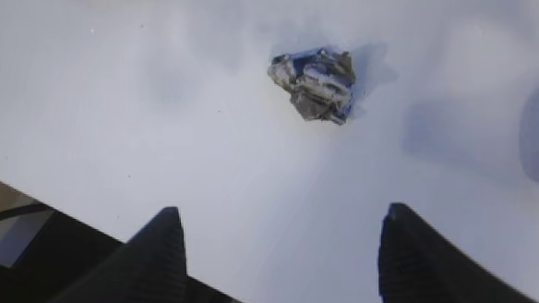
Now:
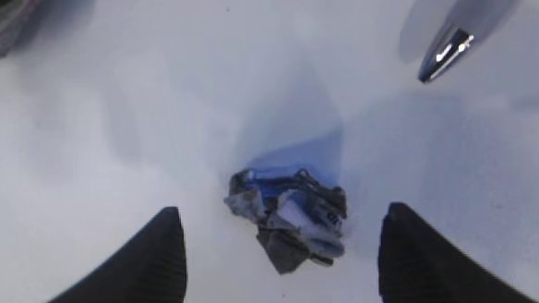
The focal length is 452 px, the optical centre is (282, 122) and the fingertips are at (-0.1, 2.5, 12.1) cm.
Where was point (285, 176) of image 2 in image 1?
[310, 55]
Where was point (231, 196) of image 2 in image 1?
[272, 65]
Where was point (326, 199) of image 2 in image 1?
[337, 63]
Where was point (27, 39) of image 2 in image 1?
out of view
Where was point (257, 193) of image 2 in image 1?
[289, 61]
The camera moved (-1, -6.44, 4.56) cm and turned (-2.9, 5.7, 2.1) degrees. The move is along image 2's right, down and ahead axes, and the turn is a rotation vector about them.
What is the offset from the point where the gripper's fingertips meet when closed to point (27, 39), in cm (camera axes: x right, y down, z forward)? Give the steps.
Same point in image 1: out of view, so can't triangulate
Estimated depth ≈ 13.1 cm
Right of the camera = (x − centre x) × depth / focal length = (27 − 282) × 13.1 / 452 = -7.4 cm
Down from the camera = (y − centre y) × depth / focal length = (39 − 122) × 13.1 / 452 = -2.4 cm
From the fingertips = (right, down, depth) − fingertips = (-7.4, -2.4, 13.1) − (-0.1, 2.5, 12.1) = (-7.3, -4.9, 1.0) cm
Would the fingertips close on that exact spot? no
